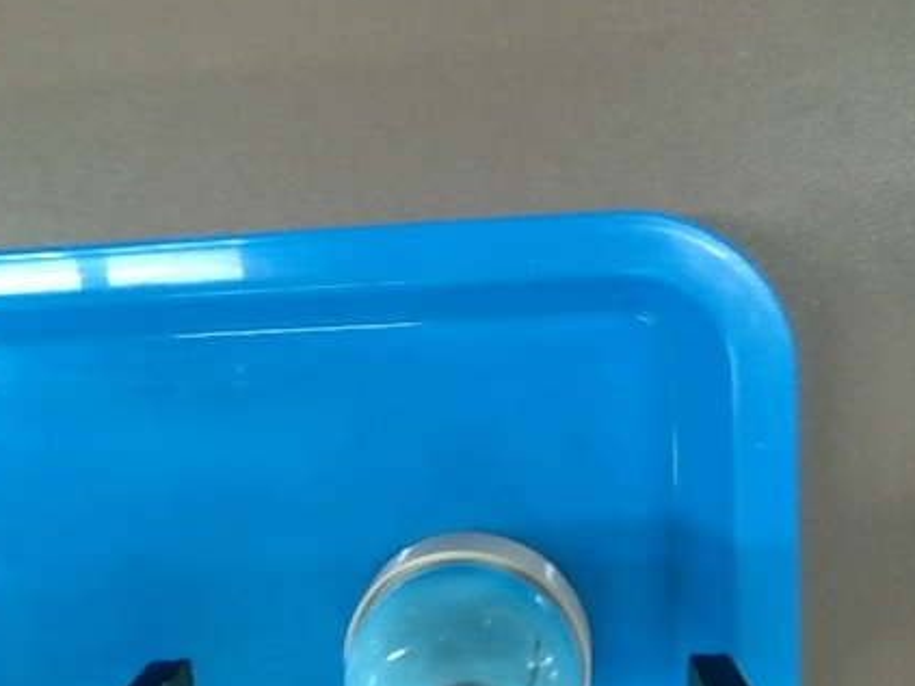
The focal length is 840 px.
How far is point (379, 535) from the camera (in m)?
0.226
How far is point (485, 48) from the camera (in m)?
0.208
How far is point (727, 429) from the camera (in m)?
0.186
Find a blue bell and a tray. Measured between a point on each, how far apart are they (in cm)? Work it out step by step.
Blue bell: pixel (466, 663), depth: about 18.9 cm
Tray: pixel (751, 407), depth: about 18.2 cm
Gap across the image: about 8.5 cm
Depth gap = 18.9 - 18.2 = 0.7 cm
Straight-line distance = sqrt(gap across the image^2 + depth gap^2) = sqrt(8.5^2 + 0.7^2) = 8.5 cm
